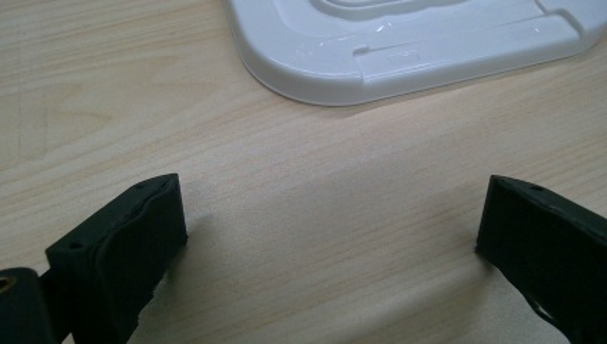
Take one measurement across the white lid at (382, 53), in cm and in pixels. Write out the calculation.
Actual size ≈ 14.3 cm
Opposite edges: (239, 53), (580, 53)
Size in pixels = 580 − 239 = 341 px
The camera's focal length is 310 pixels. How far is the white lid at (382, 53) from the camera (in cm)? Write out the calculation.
Distance = focal length × actual size / size in pixels = 310 × 14.3 / 341 = 13.0 cm
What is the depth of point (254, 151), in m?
0.113
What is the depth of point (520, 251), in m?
0.073
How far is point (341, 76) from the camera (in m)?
0.113
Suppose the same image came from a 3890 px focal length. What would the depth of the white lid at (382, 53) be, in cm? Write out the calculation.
Distance = focal length × actual size / size in pixels = 3890 × 14.3 / 341 = 163.1 cm
